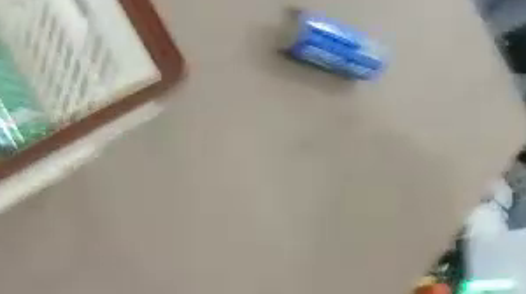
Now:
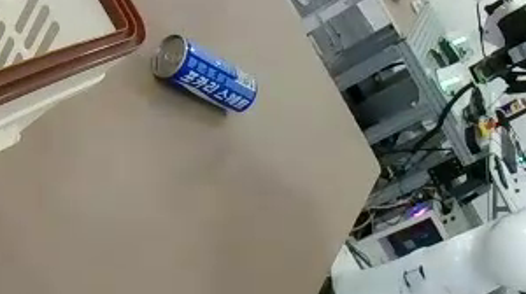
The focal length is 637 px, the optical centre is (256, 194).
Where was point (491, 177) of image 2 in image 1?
out of view
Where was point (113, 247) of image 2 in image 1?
[212, 225]
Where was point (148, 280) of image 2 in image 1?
[245, 255]
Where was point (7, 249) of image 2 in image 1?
[106, 230]
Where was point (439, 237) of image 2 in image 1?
out of view
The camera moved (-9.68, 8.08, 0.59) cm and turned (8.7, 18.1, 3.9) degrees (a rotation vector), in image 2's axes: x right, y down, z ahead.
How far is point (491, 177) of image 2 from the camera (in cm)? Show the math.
Match in image 1: out of view, so can't triangulate
Depth ≈ 266.9 cm
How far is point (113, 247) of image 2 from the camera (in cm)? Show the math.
Match in image 1: (212, 225)
Lens distortion: small
Corrected for the turn = (212, 225) rotated by (-8.7, -18.1, -3.9) degrees = (1, 341)
Shift in x = 1 - 113 = -112 px
Pixels from centre = 1 - 256 = -255 px
Depth = (focal length · move right - pixels from centre · move ahead) / shift = (637 · (-9.68) - (-255) · 0.59) / (-112) = (-6166.16 - (-150.45)) / (-112) = -6015.71 / (-112) = 53.7 cm
